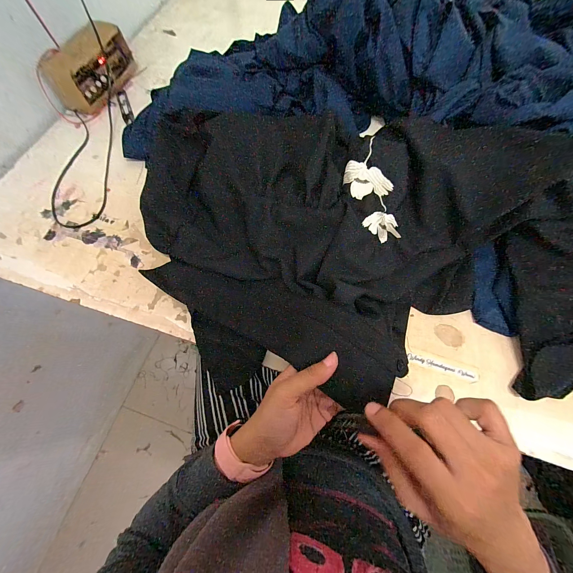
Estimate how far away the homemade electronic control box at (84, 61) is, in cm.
52.7
